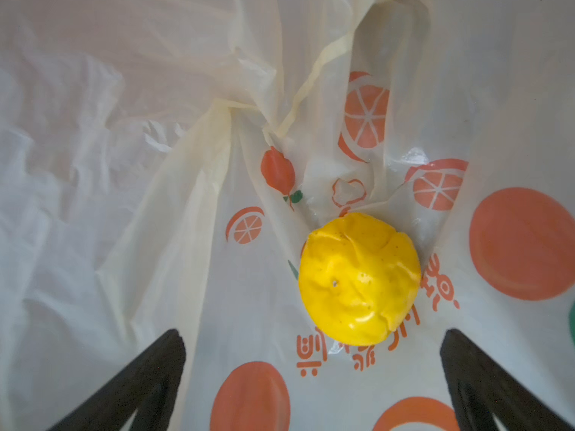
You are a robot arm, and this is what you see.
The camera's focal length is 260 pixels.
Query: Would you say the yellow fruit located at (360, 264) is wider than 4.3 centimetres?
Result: yes
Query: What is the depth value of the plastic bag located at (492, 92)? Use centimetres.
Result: 15
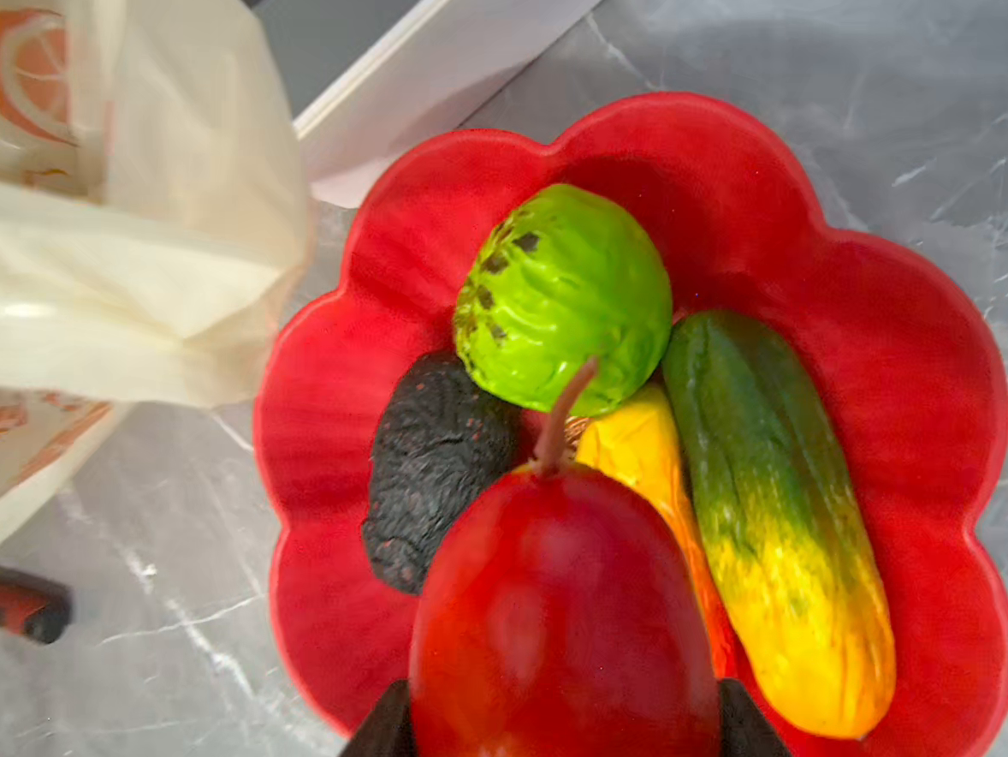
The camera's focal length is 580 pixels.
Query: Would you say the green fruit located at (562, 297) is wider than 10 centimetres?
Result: no
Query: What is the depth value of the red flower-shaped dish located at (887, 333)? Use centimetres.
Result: 17
